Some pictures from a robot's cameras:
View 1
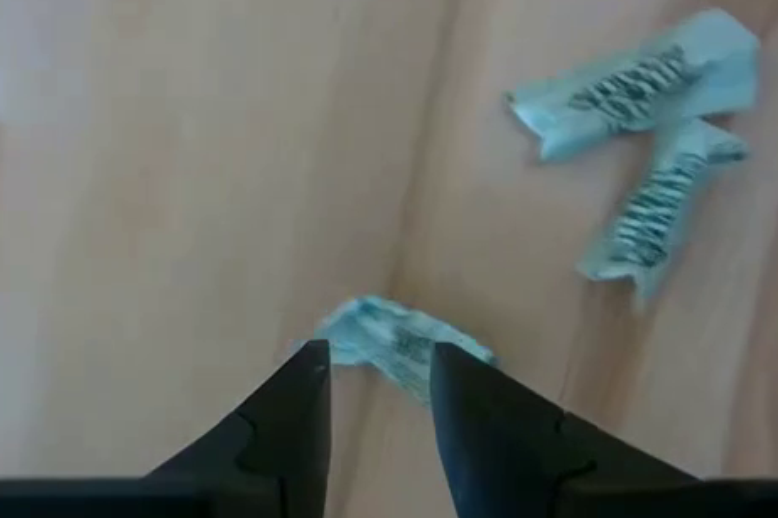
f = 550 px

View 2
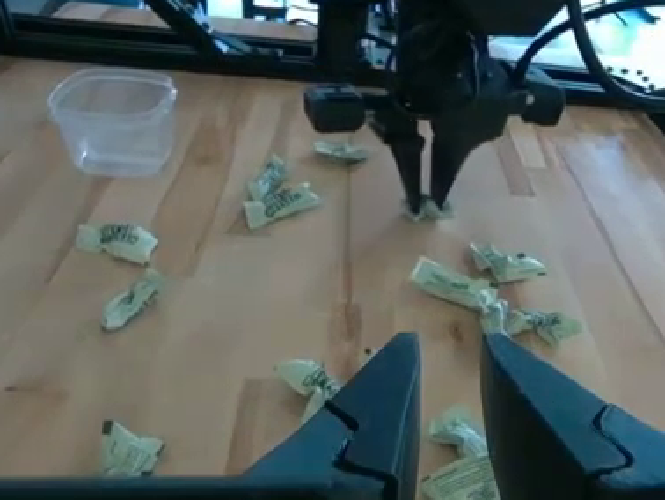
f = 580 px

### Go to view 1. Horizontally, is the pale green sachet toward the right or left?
Right

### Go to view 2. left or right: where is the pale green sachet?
Left

